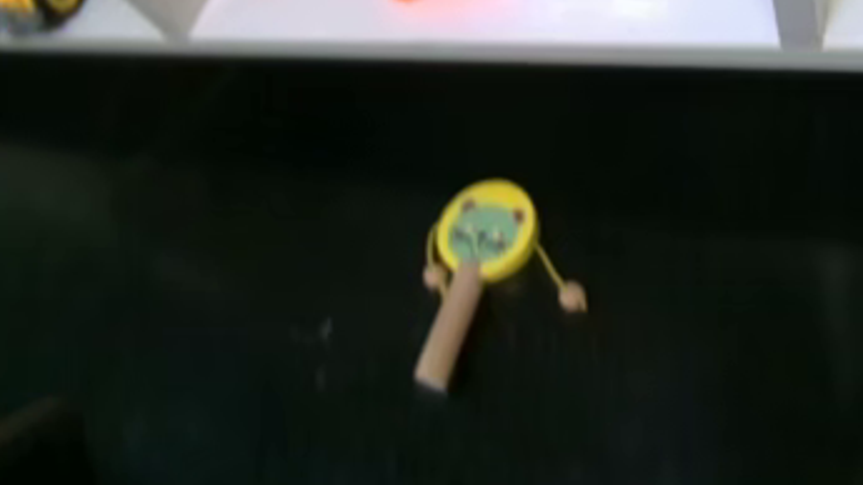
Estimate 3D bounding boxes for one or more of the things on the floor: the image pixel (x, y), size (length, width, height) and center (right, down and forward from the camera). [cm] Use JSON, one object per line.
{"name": "yellow rattle drum", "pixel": [489, 231], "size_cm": [8.9, 7.3, 1.6], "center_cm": [1.9, 1.6, 38.6]}

